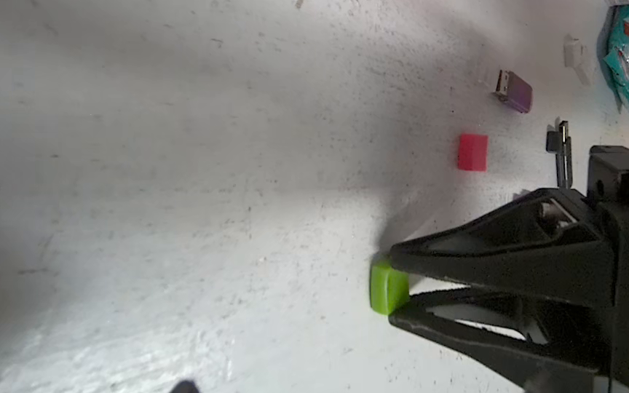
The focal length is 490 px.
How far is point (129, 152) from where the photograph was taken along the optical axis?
0.403 feet

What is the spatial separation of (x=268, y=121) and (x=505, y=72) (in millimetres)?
172

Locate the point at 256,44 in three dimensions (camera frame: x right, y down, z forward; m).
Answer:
(-0.017, -0.043, 0.144)

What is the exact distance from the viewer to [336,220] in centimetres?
18.2

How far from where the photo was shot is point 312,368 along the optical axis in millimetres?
184

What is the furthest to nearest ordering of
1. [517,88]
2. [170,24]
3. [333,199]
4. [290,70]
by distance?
[517,88], [333,199], [290,70], [170,24]

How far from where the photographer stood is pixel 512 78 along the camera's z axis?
0.890 ft

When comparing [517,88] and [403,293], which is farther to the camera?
[517,88]

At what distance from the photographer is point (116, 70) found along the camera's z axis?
0.12m

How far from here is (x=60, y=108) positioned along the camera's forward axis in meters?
0.11

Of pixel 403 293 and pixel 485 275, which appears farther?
pixel 403 293

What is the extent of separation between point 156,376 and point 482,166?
0.18 m

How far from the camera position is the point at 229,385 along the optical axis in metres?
0.16

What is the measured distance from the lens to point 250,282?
157 millimetres

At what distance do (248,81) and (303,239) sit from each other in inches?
2.14

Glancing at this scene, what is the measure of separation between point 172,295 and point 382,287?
0.294 ft

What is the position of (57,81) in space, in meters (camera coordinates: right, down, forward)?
(-0.055, -0.024, 0.109)
